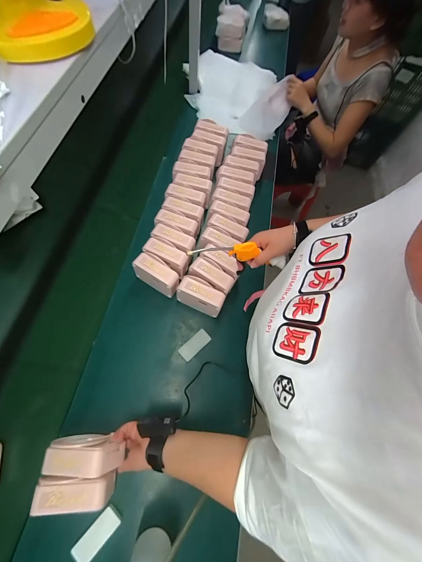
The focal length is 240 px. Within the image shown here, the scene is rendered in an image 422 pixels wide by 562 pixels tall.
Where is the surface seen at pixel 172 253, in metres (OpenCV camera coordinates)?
(-0.105, -0.076, 0.644)

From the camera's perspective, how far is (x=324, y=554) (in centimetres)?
18.0

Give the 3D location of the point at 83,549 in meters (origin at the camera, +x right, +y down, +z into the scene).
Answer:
(-0.247, 0.518, 0.453)

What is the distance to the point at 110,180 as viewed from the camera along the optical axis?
1350mm

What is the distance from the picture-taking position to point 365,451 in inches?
6.35

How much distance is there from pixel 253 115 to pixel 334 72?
323 mm

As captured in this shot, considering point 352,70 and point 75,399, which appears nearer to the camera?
point 75,399

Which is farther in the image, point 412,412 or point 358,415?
point 358,415

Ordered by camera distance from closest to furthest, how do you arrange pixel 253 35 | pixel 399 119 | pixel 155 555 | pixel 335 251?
pixel 335 251
pixel 155 555
pixel 253 35
pixel 399 119

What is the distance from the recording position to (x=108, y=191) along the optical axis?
54.98 inches

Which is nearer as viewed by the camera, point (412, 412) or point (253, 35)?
point (412, 412)

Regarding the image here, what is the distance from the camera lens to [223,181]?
2.517 feet

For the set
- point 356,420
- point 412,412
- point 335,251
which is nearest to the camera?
point 412,412

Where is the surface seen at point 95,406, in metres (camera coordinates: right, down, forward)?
(-0.283, 0.306, 0.575)

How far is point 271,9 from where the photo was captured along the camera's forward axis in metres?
1.302

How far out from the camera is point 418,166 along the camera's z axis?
1548 millimetres

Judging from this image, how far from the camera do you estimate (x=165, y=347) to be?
646 millimetres

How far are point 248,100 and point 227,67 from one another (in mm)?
166

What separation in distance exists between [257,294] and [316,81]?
3.585ft

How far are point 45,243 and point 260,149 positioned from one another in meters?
0.826

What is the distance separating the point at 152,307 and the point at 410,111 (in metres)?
2.076

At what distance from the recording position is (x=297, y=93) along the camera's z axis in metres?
0.949

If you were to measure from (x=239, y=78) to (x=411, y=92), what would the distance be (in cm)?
117.9
